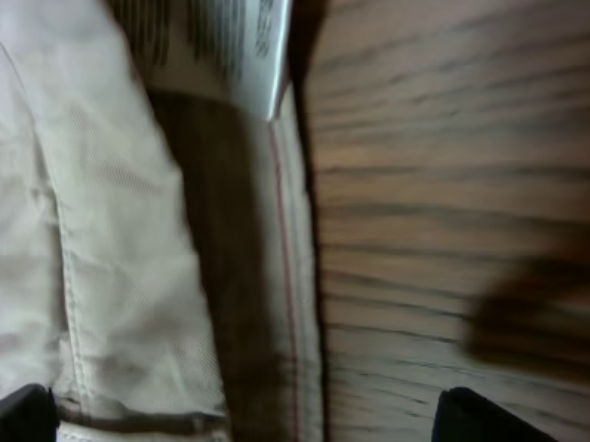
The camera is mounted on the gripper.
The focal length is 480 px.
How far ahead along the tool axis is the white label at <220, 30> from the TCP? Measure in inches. approximately 1.5 in
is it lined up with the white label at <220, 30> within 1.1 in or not no
